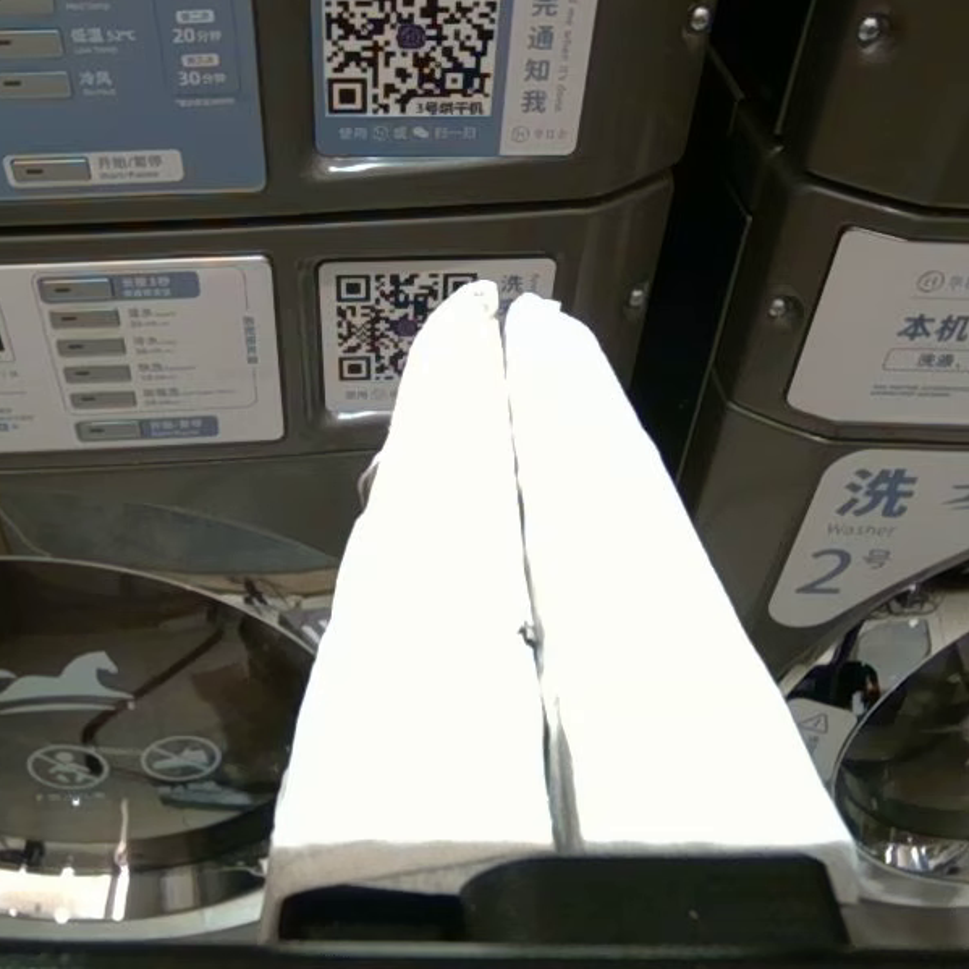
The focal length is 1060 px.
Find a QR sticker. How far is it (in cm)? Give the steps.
Pixel: (413, 0)
Edges: (322, 33), (497, 33)
Size in pixels = 497 - 322 = 175 px
Physical size ≈ 6.2 cm
Distance from the camera = focal length · physical size / size in pixels = 1060 · 6.2 / 175 = 37.6 cm
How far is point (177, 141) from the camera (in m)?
0.39
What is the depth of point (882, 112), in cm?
41.8
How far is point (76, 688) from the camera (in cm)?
66.2
